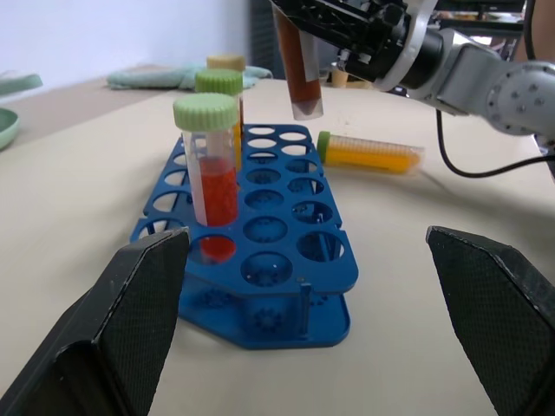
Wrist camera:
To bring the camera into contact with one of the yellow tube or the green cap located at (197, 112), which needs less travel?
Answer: the green cap
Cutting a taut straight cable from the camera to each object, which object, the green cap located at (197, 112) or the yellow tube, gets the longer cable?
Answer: the yellow tube
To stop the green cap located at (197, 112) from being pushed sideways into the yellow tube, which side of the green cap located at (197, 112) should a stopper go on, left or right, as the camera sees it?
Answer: right
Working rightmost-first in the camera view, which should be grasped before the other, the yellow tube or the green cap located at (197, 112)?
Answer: the yellow tube
